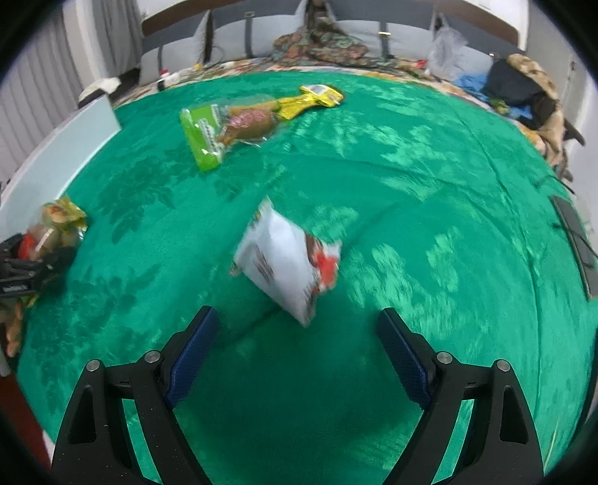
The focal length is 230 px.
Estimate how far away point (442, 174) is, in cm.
18.6
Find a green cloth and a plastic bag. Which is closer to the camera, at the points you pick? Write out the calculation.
Green cloth: at (422, 181), depth ≈ 18.0 cm
Plastic bag: at (287, 263), depth ≈ 10.7 cm
Comparison: 10.7 < 18.0
Closer to the camera: plastic bag
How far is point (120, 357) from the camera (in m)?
0.11
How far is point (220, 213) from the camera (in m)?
0.17
